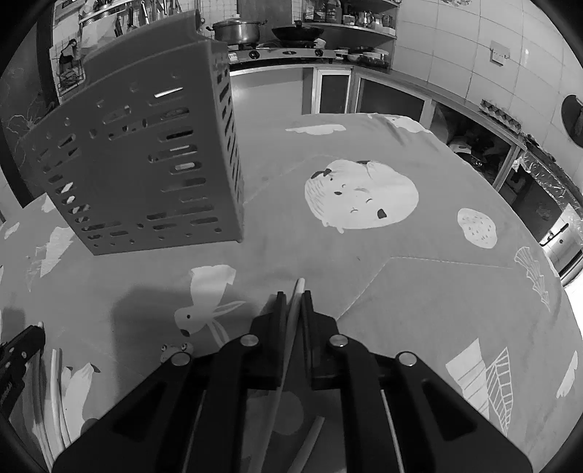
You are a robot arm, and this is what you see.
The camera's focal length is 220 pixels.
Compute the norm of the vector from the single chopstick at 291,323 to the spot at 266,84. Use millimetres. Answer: 1151
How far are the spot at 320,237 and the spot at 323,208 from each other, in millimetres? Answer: 29
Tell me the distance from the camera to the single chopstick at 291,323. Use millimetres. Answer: 110
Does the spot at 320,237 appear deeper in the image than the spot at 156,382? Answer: Yep
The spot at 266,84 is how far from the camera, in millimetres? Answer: 917
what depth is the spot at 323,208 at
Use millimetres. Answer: 174
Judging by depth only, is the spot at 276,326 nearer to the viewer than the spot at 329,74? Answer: Yep
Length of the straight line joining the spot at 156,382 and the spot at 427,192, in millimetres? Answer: 245
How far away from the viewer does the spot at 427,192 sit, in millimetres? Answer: 193
